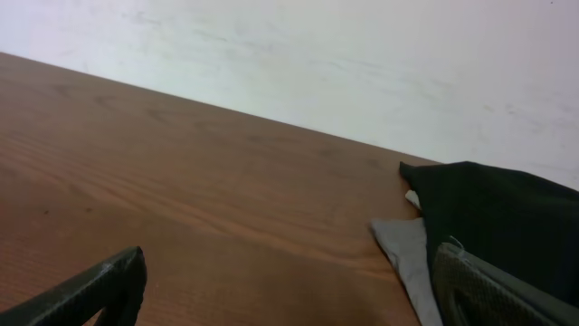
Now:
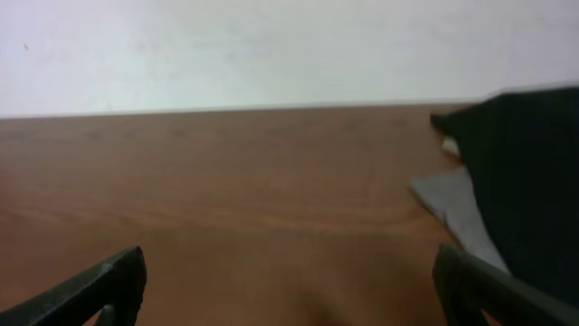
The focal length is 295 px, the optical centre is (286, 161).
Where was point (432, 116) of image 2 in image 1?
[402, 165]
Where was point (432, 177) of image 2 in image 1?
[392, 221]
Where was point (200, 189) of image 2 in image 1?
[165, 177]
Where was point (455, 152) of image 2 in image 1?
[416, 204]
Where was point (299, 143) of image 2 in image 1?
[275, 157]
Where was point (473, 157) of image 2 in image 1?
[431, 212]
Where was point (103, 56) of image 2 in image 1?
[96, 14]
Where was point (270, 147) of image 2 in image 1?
[245, 153]
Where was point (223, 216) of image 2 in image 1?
[182, 211]
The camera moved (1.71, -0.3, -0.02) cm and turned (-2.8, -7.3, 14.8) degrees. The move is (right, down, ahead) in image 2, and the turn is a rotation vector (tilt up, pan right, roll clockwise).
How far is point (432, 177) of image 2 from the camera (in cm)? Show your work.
Same point in image 1: (392, 221)
Lens distortion: small
With the camera's turn undone = (392, 221) rotated by (2.8, 7.3, -14.8) degrees = (446, 174)
Parallax in x = 446 - 432 = 14 px
Pixels from centre = 446 - 286 = 160 px
Depth = (focal length * move right - pixels from centre * move ahead) / parallax = (295 * 1.71 - 160 * (-0.02)) / 14 = (504.45 - (-3.2)) / 14 = 507.65 / 14 = 36.3 cm
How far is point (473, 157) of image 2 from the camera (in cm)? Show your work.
Same point in image 1: (431, 212)
Lens distortion: small
With the camera's turn undone = (431, 212) rotated by (2.8, 7.3, -14.8) degrees = (487, 154)
Parallax in x = 487 - 473 = 14 px
Pixels from centre = 487 - 286 = 201 px
Depth = (focal length * move right - pixels from centre * move ahead) / parallax = (295 * 1.71 - 201 * (-0.02)) / 14 = (504.45 - (-4.02)) / 14 = 508.47 / 14 = 36.3 cm
